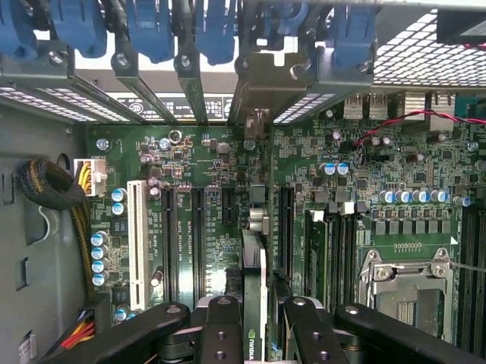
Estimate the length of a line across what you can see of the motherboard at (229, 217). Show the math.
True size ≈ 27.6 cm
Edges: (91, 210), (461, 231)
Size in the image = √((461 - 91)² + (231 - 210)²) = 371 px
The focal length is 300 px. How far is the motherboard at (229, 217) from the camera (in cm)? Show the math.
Depth = focal length × true size / size in the image = 300 × 27.6 / 371 = 22.3 cm
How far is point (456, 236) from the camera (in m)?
0.230
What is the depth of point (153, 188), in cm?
20.1
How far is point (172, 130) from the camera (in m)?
0.207
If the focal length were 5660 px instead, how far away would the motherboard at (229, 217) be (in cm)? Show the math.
Depth = focal length × true size / size in the image = 5660 × 27.6 / 371 = 421.1 cm
